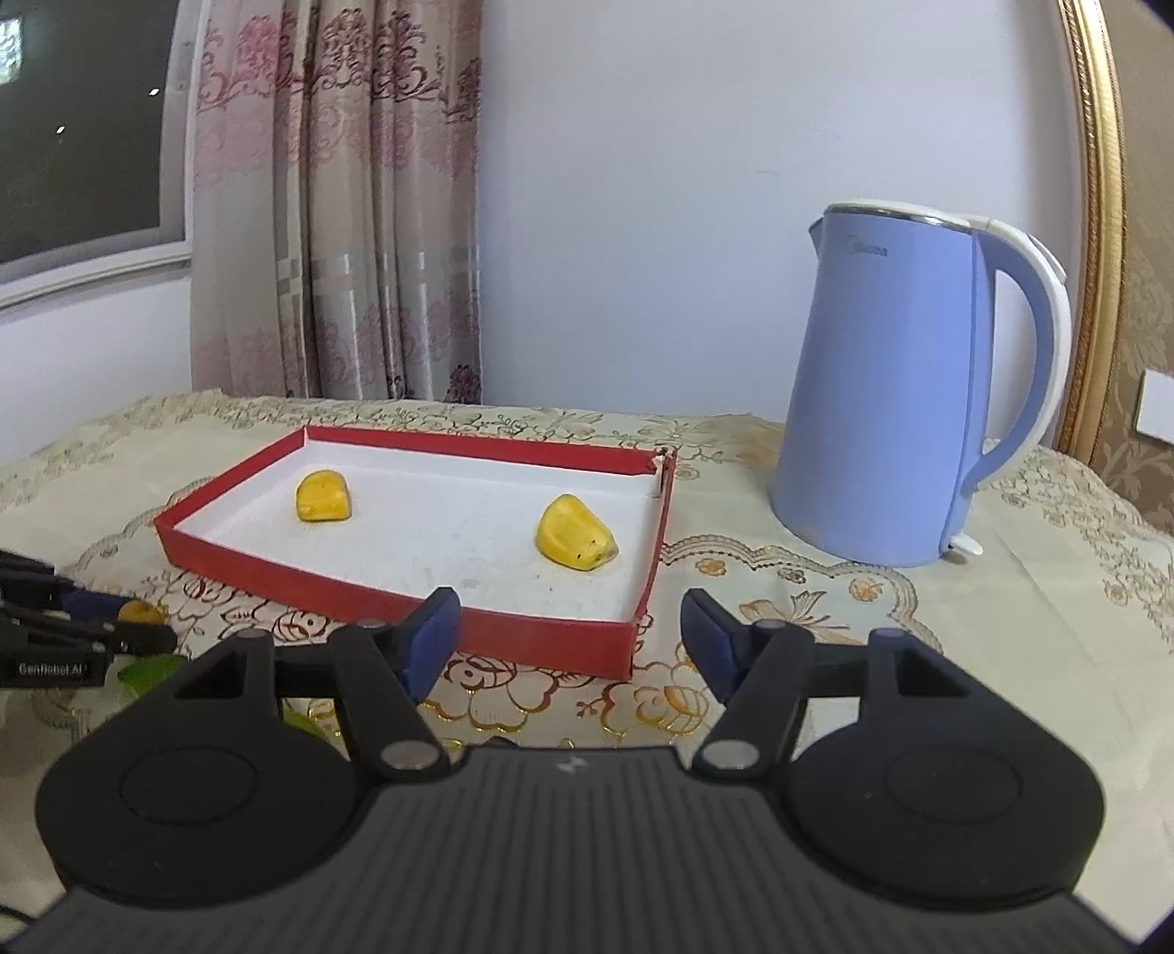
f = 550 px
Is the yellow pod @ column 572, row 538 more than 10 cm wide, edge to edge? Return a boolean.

False

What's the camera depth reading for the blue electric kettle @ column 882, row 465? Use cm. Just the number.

30.3

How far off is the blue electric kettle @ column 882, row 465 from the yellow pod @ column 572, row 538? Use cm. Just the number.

19.8

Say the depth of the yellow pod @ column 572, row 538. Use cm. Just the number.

30.7

